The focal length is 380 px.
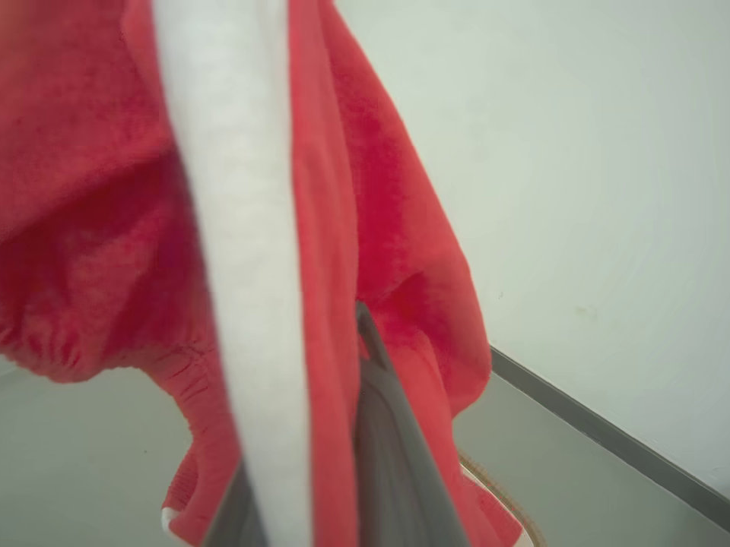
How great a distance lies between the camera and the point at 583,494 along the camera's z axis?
1.738 ft

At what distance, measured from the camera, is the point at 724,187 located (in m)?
0.41

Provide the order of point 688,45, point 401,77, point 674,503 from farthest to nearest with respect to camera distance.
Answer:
1. point 401,77
2. point 674,503
3. point 688,45

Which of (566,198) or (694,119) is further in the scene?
(566,198)

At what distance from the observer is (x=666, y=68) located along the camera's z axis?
1.376 ft

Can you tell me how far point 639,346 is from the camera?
0.52 metres

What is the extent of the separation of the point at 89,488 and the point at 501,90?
891 mm

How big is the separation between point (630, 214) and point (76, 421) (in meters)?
0.97

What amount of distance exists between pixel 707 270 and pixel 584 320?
167mm

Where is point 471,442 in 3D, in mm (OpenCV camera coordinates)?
(178, 281, 604)

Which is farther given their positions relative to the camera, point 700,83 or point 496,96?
point 496,96

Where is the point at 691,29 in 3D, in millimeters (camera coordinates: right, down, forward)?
(337, -253, 392)

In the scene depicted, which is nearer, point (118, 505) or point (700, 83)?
point (700, 83)

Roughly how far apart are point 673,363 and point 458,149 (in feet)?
1.47

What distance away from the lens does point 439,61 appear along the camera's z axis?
0.64m

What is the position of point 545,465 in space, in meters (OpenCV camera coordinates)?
(0.288, 0.305, 0.573)

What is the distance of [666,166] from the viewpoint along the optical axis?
443mm

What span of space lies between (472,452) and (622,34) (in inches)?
23.43

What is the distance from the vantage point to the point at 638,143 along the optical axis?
0.46 metres

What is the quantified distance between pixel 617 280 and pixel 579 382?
7.34 inches

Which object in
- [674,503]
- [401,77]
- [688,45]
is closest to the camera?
[688,45]

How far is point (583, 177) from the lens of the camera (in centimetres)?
51.6

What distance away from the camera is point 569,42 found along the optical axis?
1.595ft
